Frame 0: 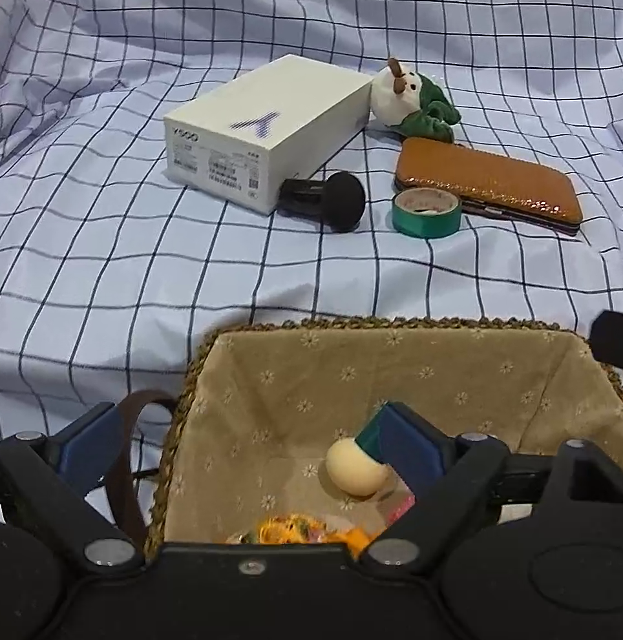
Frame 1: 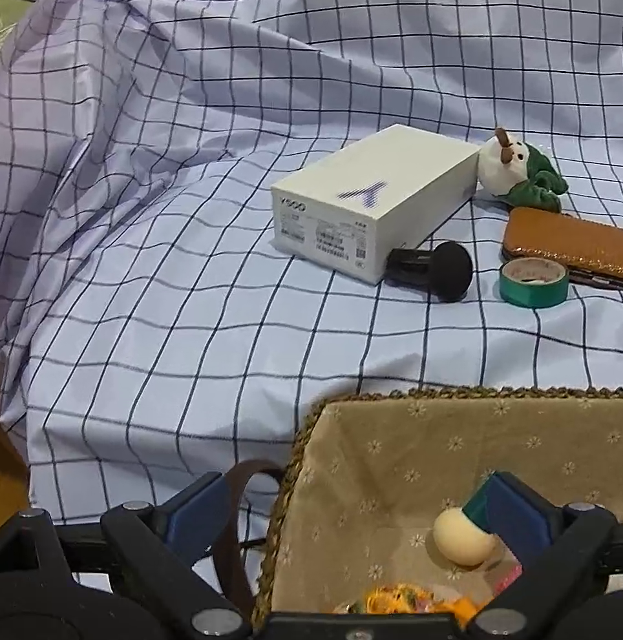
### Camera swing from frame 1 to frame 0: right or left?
right

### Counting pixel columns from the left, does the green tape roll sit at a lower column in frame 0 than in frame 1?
yes

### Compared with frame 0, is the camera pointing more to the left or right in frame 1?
left

